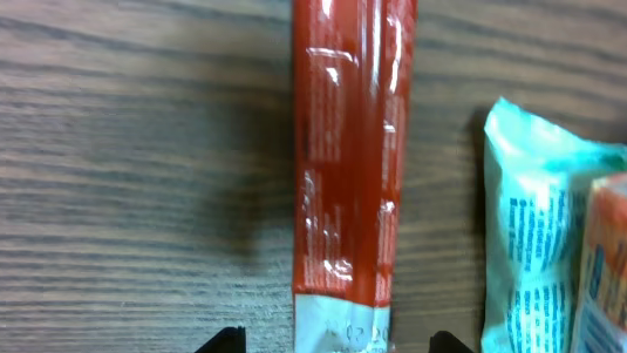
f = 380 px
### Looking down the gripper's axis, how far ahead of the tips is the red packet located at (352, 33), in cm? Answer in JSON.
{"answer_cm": 2.4}

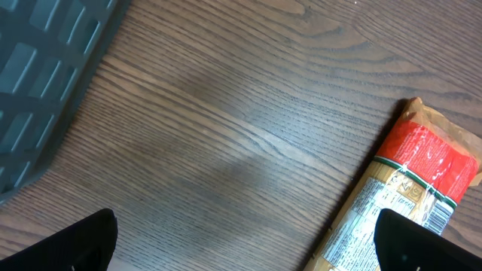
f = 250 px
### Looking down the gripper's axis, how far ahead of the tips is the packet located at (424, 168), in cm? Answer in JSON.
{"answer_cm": 10.1}

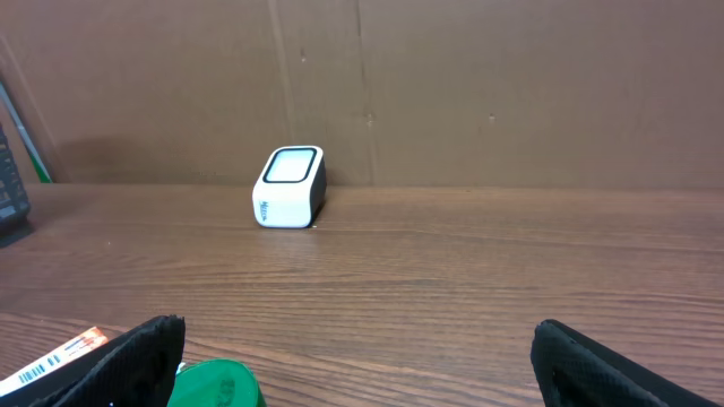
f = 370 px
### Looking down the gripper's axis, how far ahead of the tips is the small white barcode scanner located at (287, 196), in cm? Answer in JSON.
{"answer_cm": 40.0}

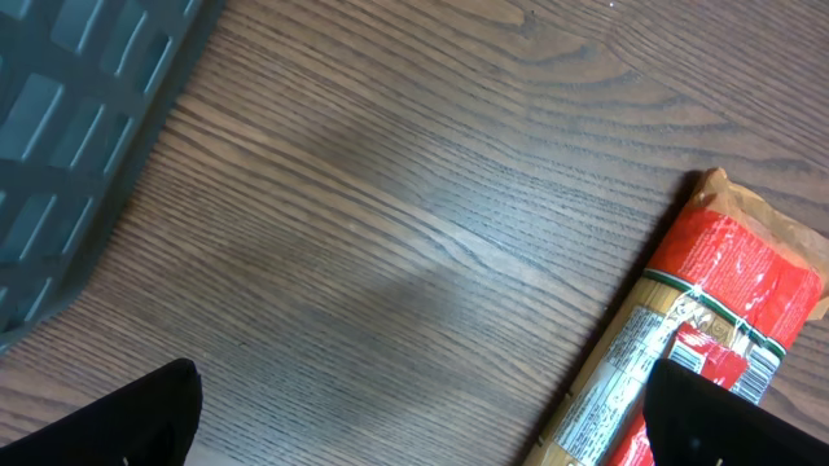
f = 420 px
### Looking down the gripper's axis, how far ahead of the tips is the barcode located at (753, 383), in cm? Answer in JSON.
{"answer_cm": 8.2}

